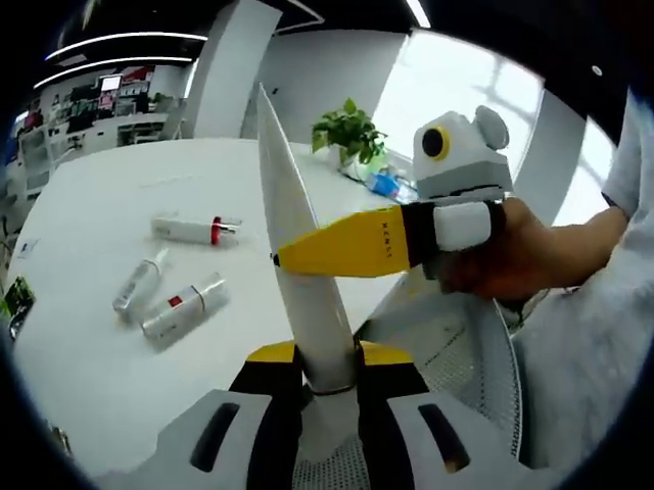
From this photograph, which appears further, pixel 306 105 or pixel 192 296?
pixel 306 105

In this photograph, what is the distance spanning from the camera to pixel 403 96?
73.50 inches

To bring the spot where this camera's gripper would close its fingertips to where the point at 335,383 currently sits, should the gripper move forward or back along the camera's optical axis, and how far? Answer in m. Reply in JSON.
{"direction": "back", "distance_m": 0.038}

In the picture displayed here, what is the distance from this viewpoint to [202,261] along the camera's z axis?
0.283 m

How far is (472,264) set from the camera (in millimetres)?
139

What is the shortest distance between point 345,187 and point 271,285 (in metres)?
0.619

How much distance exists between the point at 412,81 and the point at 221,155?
2.209 metres

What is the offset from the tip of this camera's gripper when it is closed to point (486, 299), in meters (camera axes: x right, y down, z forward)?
(0.141, -0.002, 0.028)

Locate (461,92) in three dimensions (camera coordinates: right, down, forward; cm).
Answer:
(135.1, -159.1, 151.9)

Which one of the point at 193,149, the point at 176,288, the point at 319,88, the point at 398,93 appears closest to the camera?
the point at 176,288

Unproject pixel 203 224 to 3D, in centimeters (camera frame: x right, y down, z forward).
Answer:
(-19.7, -3.4, 29.5)

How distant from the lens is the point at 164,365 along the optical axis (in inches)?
5.64

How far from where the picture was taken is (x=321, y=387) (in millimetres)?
86

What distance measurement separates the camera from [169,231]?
27.6 cm

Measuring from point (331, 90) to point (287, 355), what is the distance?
2952 mm

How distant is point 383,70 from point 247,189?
8.011ft

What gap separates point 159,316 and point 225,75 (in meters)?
2.938

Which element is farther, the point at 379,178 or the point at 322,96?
the point at 322,96

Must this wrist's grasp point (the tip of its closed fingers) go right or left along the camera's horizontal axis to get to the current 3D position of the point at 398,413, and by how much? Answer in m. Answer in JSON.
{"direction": "right", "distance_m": 0.023}

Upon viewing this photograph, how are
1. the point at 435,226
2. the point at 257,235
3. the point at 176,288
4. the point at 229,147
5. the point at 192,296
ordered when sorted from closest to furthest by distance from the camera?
the point at 435,226 → the point at 192,296 → the point at 176,288 → the point at 257,235 → the point at 229,147

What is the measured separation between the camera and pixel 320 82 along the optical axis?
226.7cm

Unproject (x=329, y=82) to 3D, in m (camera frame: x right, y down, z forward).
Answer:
(-0.020, -2.103, 2.213)

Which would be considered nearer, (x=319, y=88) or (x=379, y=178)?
(x=379, y=178)

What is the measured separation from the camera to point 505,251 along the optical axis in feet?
0.400

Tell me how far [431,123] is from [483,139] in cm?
4.2

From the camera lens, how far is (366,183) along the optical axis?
930 mm

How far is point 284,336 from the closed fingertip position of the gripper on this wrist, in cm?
13.5
